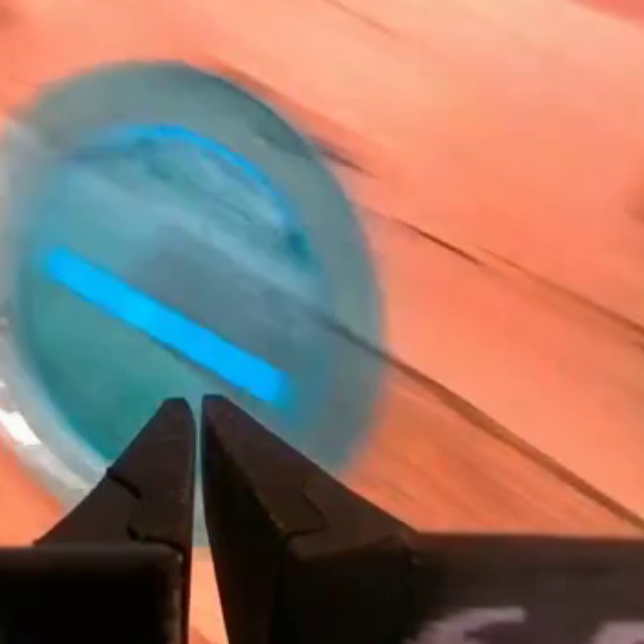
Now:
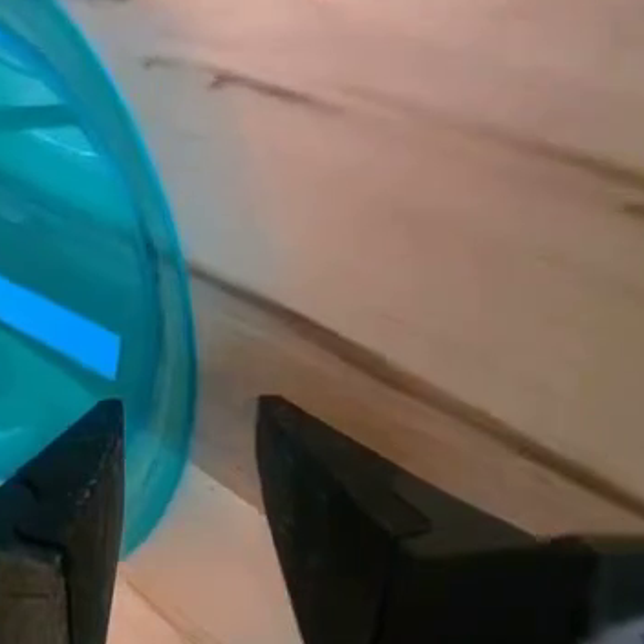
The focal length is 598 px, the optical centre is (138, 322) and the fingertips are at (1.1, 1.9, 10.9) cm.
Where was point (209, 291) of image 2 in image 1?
[388, 368]
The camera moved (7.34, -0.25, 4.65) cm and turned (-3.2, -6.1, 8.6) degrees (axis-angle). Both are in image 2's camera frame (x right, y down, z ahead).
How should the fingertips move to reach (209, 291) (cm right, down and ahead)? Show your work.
Same point in image 1: (388, 368)
Lens distortion: small
Without the rotation = (388, 368) rotated by (3.2, 6.1, -8.6) degrees = (468, 291)
Parallax in x = 468 − 209 = 259 px
Pixels from centre = 468 − 138 = 330 px
Depth = (focal length × move right − pixels from centre × move ahead) / parallax = (598 × 7.34 − 330 × 4.65) / 259 = (4389.32 − 1534.5) / 259 = 2854.82 / 259 = 11.0 cm
Right of the camera = (x − centre x) × depth / focal length = (209 − 138) × 11.0 / 598 = 1.3 cm
Down from the camera = (y − centre y) × depth / focal length = (291 − 322) × 11.0 / 598 = -0.6 cm
Offset = (right, down, depth) − fingertips = (1.3, -0.6, 11.0) − (1.1, 1.9, 10.9) = (0.2, -2.5, 0.1) cm
Is that point where the fingertips would close? no
